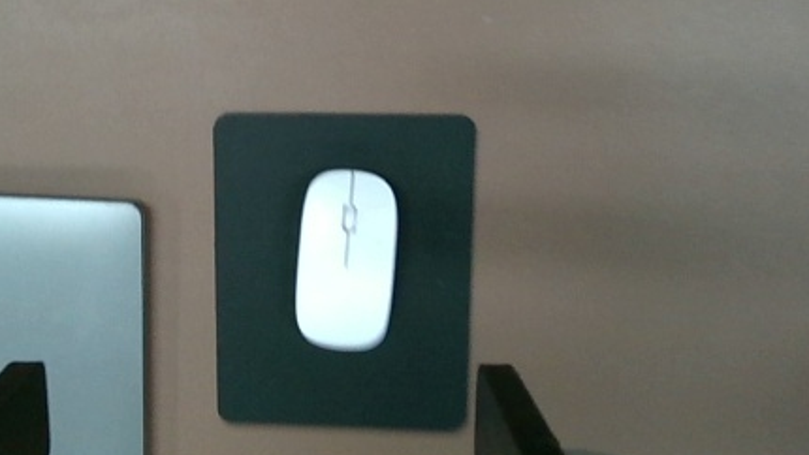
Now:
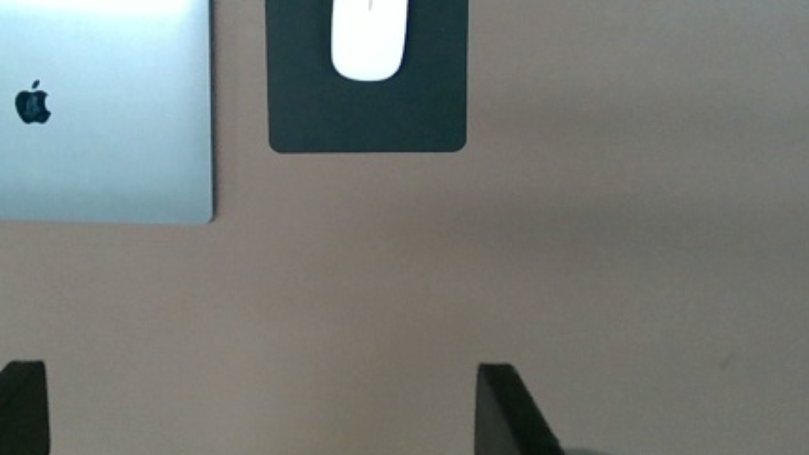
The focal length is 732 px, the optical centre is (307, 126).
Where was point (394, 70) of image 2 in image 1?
[376, 338]
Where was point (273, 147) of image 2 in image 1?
[223, 416]
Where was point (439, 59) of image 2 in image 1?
[435, 320]
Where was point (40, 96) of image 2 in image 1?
out of view
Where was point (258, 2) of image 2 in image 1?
[206, 242]
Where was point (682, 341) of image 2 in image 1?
out of view
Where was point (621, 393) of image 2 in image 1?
out of view
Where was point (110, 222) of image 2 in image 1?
out of view
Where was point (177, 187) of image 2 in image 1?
out of view
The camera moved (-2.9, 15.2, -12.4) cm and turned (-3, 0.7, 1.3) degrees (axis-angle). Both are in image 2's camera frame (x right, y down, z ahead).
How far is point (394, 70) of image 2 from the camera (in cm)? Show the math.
Match in image 1: (376, 338)
Lens distortion: small
Without the rotation = (376, 338) rotated by (3, -0.7, -1.3) degrees = (370, 295)
Disparity in y = 295 - 70 = 225 px
Pixels from centre = 295 - 126 = 169 px
Depth = (focal length * move down - pixels from centre * move ahead) / disparity = (732 * 15.2 - 169 * (-12.4)) / 225 = (11126.4 - (-2095.6)) / 225 = 13222 / 225 = 58.8 cm
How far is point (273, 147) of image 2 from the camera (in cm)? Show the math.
Match in image 1: (223, 416)
Lens distortion: small
Without the rotation = (223, 416) rotated by (3, -0.7, -1.3) degrees = (222, 375)
Disparity in y = 375 - 147 = 228 px
Pixels from centre = 375 - 126 = 249 px
Depth = (focal length * move down - pixels from centre * move ahead) / disparity = (732 * 15.2 - 249 * (-12.4)) / 228 = (11126.4 - (-3087.6)) / 228 = 14214 / 228 = 62.3 cm
